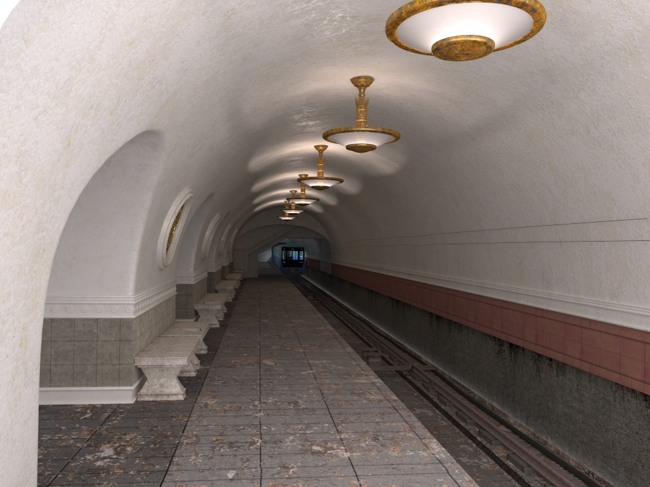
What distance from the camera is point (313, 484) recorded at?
4304 millimetres

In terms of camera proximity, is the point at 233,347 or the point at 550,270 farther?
the point at 233,347

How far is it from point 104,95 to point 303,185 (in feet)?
44.0

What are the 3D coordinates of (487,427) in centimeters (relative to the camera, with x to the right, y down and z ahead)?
(250, 282, 865)

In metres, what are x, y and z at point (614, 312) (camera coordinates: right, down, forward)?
(3.39, 0.81, 6.59)

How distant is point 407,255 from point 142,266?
9.89m

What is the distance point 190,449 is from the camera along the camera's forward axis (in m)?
5.00

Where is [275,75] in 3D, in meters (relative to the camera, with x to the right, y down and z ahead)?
(-0.56, -1.88, 6.30)

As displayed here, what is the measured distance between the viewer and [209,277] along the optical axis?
723 inches

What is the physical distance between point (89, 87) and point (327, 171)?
12.7m

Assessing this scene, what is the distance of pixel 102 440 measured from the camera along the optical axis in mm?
5206

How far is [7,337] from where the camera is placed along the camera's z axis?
3228 mm

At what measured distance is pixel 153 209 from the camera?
659 cm

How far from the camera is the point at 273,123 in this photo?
29.1 feet

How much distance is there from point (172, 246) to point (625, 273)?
6093 mm

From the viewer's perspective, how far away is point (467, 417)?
9.26 m

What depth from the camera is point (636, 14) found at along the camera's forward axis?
4249mm

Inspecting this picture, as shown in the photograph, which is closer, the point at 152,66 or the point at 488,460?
the point at 152,66

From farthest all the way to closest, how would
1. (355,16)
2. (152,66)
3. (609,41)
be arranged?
1. (355,16)
2. (609,41)
3. (152,66)

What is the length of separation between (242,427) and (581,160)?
473cm

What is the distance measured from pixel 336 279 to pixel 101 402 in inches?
978

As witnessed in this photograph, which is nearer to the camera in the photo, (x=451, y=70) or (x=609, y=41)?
(x=609, y=41)

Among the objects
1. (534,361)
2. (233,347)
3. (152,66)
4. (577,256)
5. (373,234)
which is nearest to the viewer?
(152,66)
